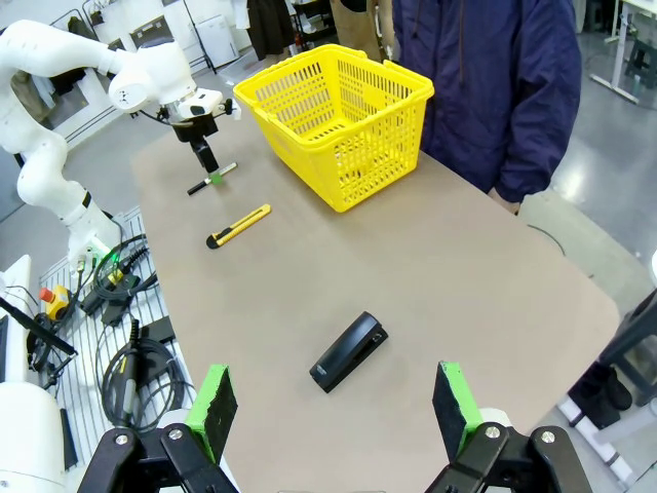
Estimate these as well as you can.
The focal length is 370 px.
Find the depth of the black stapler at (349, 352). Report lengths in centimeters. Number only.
46.9
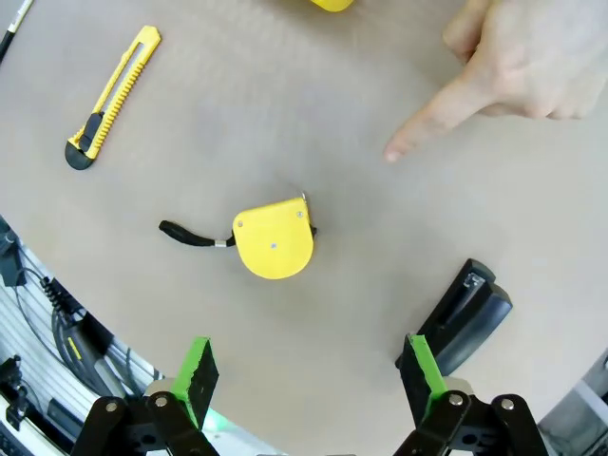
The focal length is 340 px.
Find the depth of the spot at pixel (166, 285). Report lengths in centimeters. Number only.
29.3
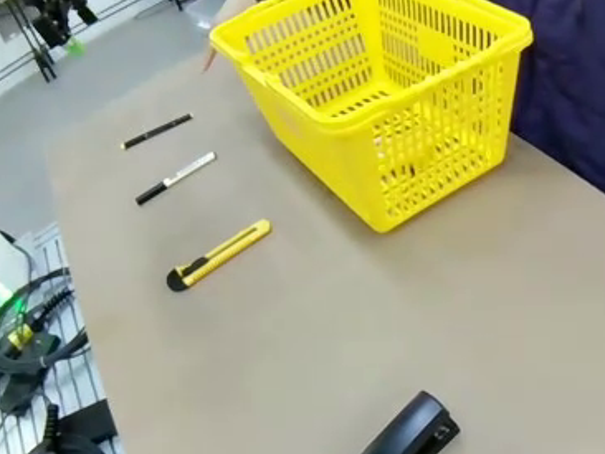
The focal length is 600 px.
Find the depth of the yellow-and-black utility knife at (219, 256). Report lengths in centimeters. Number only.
72.5
